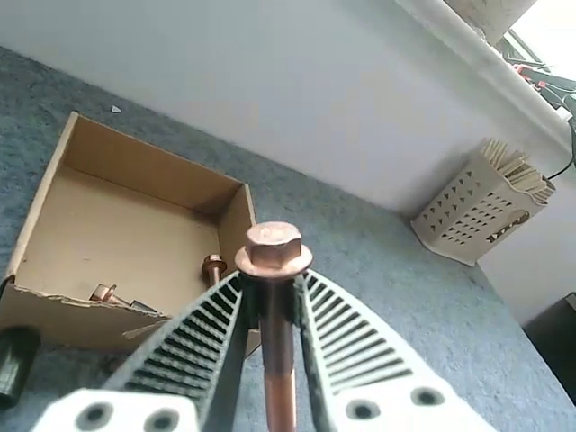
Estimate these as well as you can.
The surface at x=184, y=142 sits 46 centimetres from the camera.
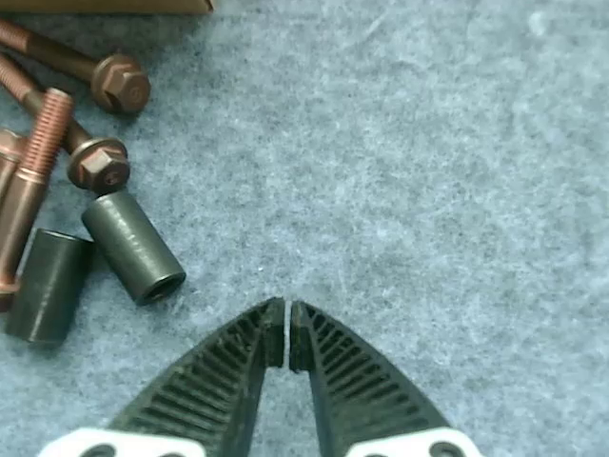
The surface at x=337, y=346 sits 10 centimetres from the camera.
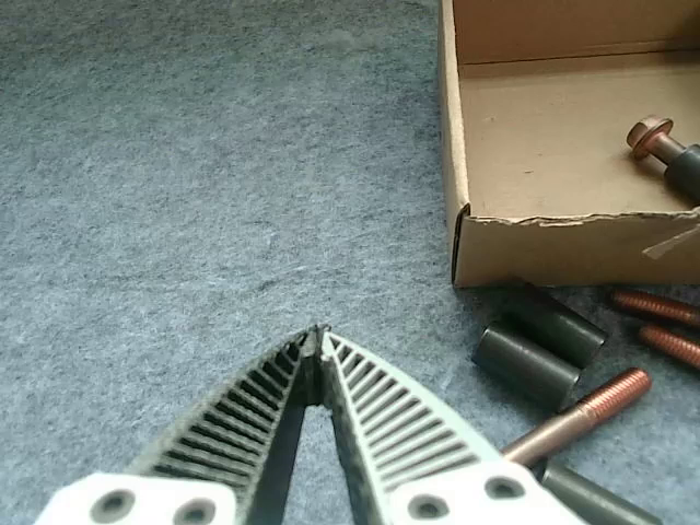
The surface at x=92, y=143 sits 29 centimetres from the camera.
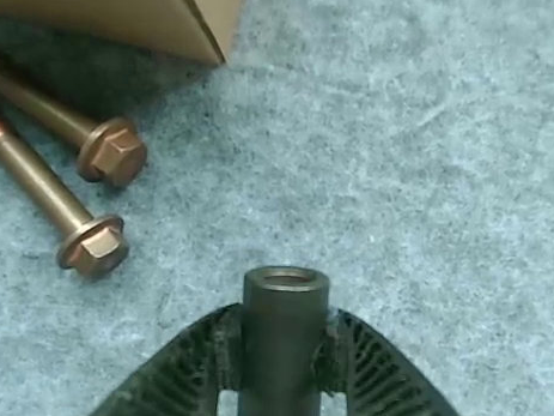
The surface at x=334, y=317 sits 12 centimetres from the camera.
